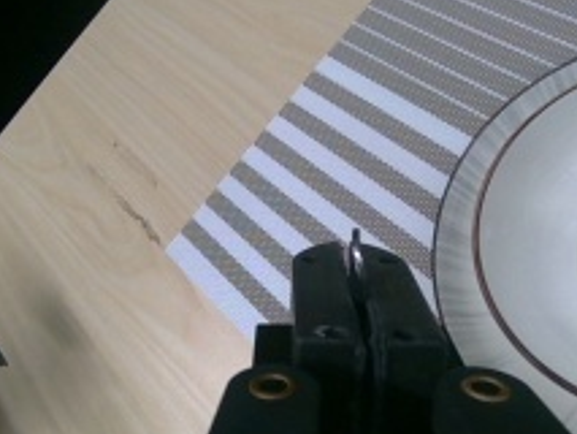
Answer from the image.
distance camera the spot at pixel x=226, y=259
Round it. 33 centimeters.
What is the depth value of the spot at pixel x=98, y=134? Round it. 42 centimeters.
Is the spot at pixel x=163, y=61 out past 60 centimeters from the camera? No.
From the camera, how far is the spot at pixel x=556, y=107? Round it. 20 centimeters.
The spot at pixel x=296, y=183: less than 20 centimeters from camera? No.
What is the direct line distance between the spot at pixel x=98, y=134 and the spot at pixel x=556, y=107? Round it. 31 centimeters.
